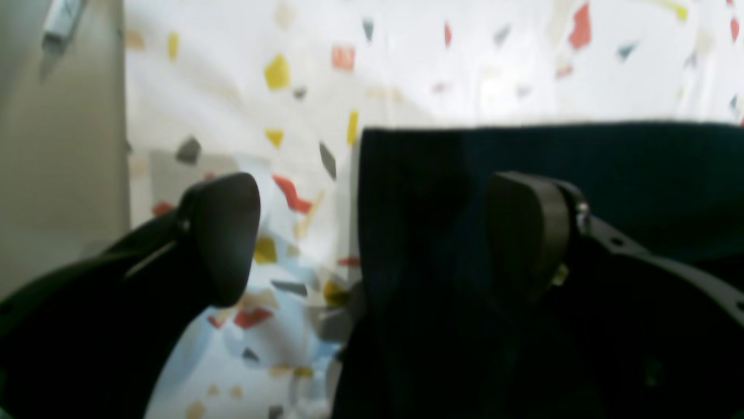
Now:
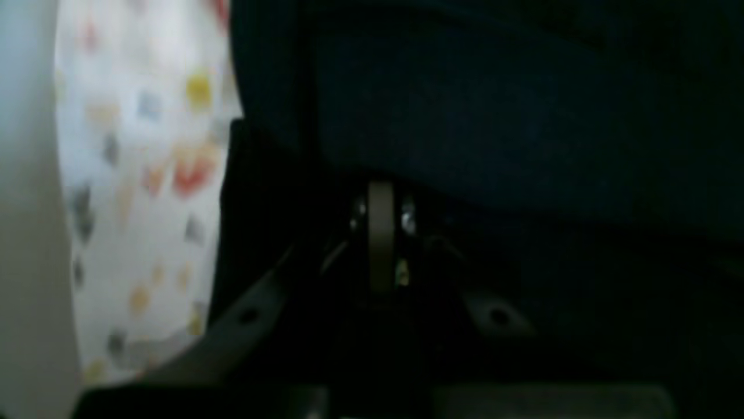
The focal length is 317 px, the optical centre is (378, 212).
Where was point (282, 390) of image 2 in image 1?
on the gripper
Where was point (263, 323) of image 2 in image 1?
on the gripper
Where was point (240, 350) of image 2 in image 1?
on the gripper
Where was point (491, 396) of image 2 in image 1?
on the gripper
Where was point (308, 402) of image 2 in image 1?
on the gripper
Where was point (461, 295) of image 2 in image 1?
on the gripper
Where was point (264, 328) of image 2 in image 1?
on the gripper
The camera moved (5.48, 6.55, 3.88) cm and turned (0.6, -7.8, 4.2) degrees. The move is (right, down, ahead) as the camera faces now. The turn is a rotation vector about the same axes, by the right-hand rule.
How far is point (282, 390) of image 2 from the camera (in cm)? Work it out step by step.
In image 1: it moves with the camera, so can't triangulate
Estimated depth ~ 3.9 cm
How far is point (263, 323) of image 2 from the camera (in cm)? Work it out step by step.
In image 1: it moves with the camera, so can't triangulate
Estimated depth ~ 6.1 cm
